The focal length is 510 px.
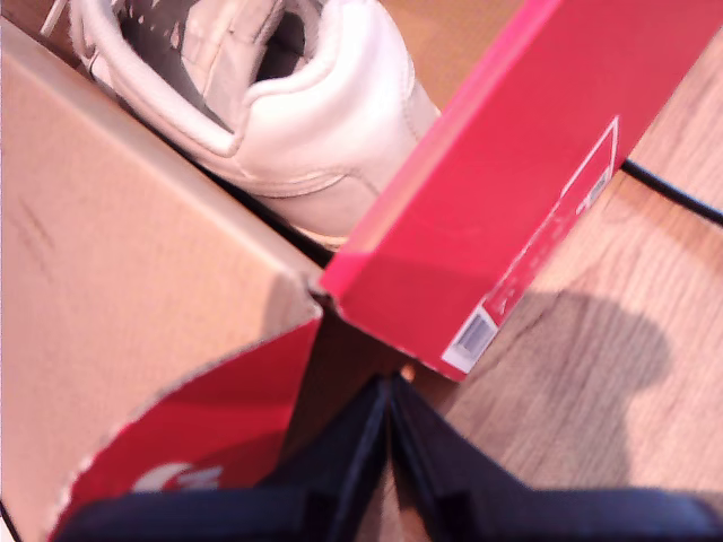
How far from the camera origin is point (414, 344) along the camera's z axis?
0.391ft

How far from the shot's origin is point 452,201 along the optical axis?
3.74 inches

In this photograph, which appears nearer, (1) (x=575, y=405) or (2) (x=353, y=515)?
(2) (x=353, y=515)

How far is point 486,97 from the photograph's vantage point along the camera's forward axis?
85 millimetres

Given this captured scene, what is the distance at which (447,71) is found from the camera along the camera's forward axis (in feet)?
0.763

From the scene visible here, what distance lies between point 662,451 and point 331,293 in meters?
0.134

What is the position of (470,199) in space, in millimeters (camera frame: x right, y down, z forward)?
(19, -16, 101)

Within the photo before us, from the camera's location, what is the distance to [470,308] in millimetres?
138

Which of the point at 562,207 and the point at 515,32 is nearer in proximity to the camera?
the point at 515,32

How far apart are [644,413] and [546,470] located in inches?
1.42

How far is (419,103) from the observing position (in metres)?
0.152

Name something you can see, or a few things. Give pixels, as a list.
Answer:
- red lid [182, 453]

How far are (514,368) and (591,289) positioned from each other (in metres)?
0.039

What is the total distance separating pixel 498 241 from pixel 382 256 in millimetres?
51

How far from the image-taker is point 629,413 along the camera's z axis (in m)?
0.166

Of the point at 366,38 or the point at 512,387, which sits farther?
the point at 512,387

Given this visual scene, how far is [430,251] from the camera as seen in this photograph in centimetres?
9.9

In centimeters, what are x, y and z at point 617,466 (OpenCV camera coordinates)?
(7.7, 5.9, 16.2)
